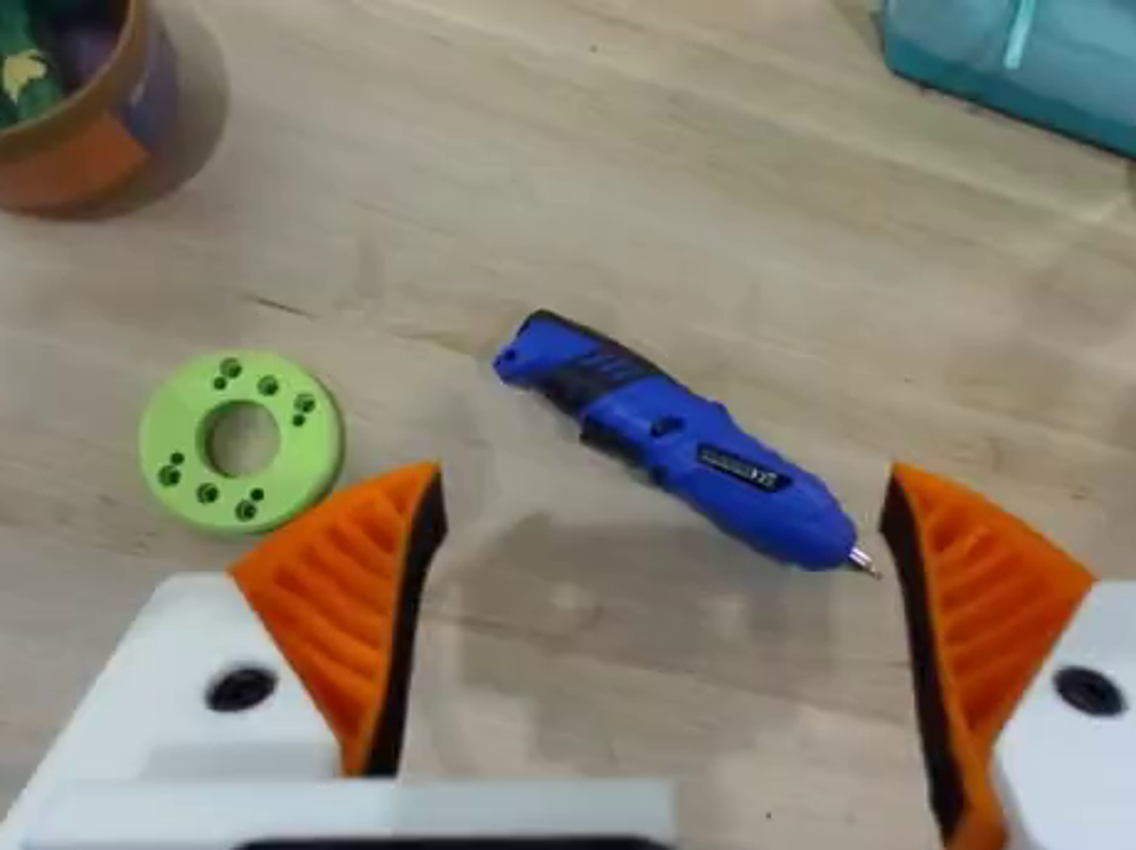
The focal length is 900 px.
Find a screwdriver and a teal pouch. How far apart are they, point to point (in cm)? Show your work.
Screwdriver: pixel (646, 420), depth ≈ 44.5 cm
Teal pouch: pixel (1129, 72), depth ≈ 48.9 cm
Gap across the image ≈ 32.4 cm
Depth gap = 48.9 - 44.5 = 4.4 cm
Total distance = √(gap across the image² + depth gap²) = √(32.4² + 4.4²) = 32.7 cm
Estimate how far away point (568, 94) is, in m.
0.507
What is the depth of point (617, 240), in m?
0.498
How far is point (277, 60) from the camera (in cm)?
48.8
